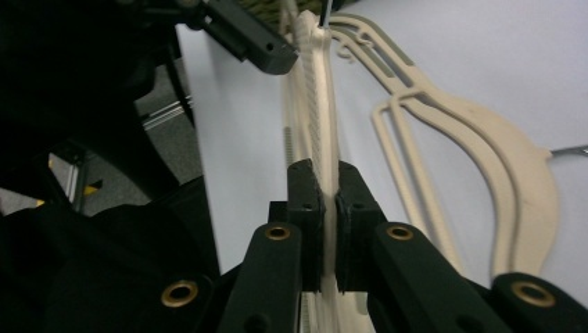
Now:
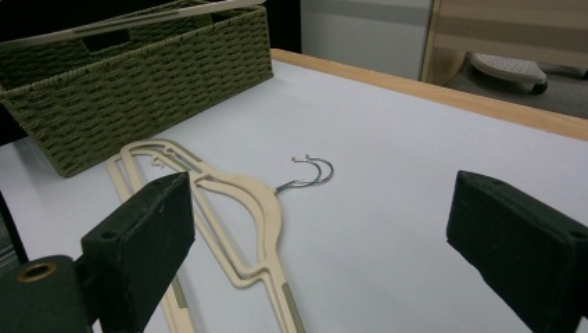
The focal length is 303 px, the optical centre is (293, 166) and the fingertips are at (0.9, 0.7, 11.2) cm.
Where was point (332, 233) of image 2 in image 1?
out of view
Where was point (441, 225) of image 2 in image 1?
out of view
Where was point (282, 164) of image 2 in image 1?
[564, 102]
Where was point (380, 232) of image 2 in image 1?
out of view
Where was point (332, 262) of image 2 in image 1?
out of view
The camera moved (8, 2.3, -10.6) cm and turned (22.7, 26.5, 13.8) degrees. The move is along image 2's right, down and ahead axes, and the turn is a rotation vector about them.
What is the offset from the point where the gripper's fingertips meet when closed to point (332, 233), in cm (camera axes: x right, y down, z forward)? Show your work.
Same point in image 1: out of view, so can't triangulate
Depth by eye ~ 28.1 cm
Right of the camera = (x - centre x) * depth / focal length = (332 - 293) * 28.1 / 303 = 3.6 cm
Down from the camera = (y - centre y) * depth / focal length = (233 - 166) * 28.1 / 303 = 6.2 cm
Offset = (right, down, depth) - fingertips = (3.6, 6.2, 28.1) - (0.9, 0.7, 11.2) = (2.7, 5.5, 16.9) cm
Would closing now pinch that exact spot? no
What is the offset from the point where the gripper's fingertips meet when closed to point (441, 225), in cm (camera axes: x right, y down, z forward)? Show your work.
Same point in image 1: out of view, so can't triangulate
Depth by eye ~ 27.4 cm
Right of the camera = (x - centre x) * depth / focal length = (441 - 293) * 27.4 / 303 = 13.4 cm
Down from the camera = (y - centre y) * depth / focal length = (225 - 166) * 27.4 / 303 = 5.3 cm
Offset = (right, down, depth) - fingertips = (13.4, 5.3, 27.4) - (0.9, 0.7, 11.2) = (12.5, 4.6, 16.2) cm
Would closing now pinch that exact spot? no
